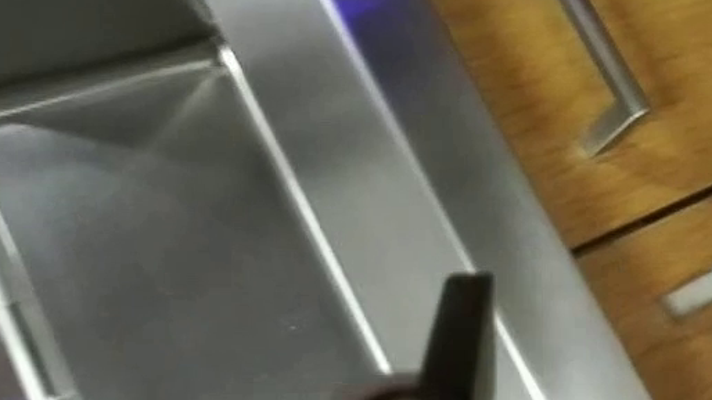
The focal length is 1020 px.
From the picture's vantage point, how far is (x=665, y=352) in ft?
1.101

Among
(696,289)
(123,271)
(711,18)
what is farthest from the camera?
(123,271)

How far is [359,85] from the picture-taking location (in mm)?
323

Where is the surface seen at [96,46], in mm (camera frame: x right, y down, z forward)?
(-228, -140, 995)

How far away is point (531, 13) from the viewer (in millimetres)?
375

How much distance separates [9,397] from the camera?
0.970 m

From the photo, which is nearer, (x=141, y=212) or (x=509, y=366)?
(x=509, y=366)

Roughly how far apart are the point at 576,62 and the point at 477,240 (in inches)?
4.16

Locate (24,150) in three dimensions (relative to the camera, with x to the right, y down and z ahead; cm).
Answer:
(-29.6, -4.6, 102.2)

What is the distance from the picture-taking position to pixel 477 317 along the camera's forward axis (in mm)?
140

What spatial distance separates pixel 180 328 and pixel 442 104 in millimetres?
714

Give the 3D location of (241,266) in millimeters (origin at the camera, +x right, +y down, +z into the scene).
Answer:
(-107, 65, 1041)

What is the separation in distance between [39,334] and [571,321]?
0.759 metres

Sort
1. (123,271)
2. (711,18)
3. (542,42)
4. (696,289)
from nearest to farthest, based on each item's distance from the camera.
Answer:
(696,289) → (542,42) → (711,18) → (123,271)

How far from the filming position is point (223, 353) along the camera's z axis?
1001mm

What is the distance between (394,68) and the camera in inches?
12.64

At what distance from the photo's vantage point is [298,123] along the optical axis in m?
0.368

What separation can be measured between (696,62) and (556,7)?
0.226 feet

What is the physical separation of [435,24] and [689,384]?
149 mm

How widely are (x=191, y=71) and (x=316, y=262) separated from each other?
0.779 feet

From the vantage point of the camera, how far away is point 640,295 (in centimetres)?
34.3

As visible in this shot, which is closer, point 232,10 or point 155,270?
point 232,10

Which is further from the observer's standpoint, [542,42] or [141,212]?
[141,212]
